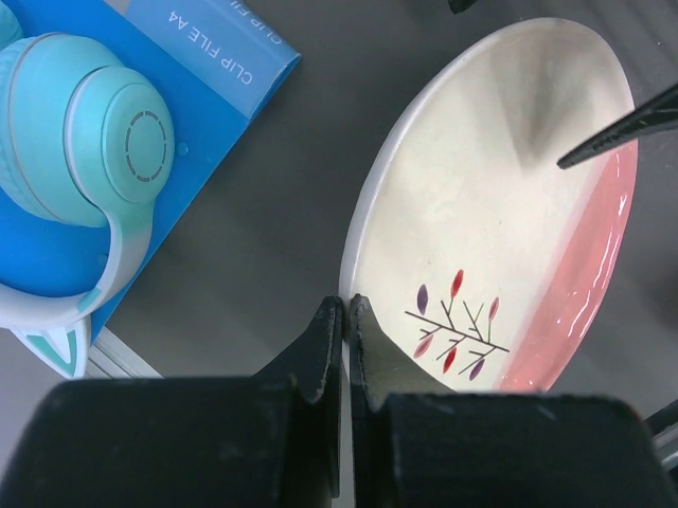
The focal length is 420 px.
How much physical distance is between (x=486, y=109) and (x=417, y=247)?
59mm

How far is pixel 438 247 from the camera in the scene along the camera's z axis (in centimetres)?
16.7

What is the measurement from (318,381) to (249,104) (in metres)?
0.19

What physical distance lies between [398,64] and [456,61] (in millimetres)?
104

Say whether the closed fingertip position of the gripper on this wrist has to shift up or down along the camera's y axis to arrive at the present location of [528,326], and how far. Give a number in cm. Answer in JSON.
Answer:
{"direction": "down", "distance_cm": 2.0}

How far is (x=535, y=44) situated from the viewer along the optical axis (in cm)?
16.0

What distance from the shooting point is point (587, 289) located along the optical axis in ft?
0.79

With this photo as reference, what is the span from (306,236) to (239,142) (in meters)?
0.07

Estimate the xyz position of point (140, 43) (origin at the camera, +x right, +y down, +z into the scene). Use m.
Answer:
(-0.111, -0.115, 0.222)

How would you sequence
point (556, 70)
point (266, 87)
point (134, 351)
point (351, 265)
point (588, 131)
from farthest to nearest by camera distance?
point (134, 351), point (266, 87), point (588, 131), point (556, 70), point (351, 265)

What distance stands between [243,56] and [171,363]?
0.679 feet

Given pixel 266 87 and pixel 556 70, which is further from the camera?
pixel 266 87

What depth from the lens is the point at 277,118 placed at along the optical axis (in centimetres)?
24.4

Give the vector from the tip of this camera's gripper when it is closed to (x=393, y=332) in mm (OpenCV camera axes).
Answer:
(19, 12, 17)

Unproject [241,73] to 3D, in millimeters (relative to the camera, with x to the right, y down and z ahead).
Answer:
(-56, -99, 224)

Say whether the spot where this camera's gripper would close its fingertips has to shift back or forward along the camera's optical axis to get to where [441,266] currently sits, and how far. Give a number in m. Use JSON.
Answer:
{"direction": "forward", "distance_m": 0.023}

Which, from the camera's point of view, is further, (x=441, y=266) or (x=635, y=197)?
(x=635, y=197)

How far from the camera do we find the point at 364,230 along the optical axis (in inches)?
5.45

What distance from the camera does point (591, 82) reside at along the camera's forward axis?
0.19 m

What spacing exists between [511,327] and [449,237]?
0.260 feet

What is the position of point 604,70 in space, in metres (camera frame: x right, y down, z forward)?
(0.119, -0.084, 0.186)

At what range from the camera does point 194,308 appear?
27.8 cm

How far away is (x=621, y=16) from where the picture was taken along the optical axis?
22.8 centimetres

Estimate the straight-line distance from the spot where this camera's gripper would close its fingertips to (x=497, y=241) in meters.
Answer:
0.08

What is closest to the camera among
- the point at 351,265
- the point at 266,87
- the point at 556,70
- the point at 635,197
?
the point at 351,265

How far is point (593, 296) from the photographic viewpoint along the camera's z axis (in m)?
0.24

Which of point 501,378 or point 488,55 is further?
point 501,378
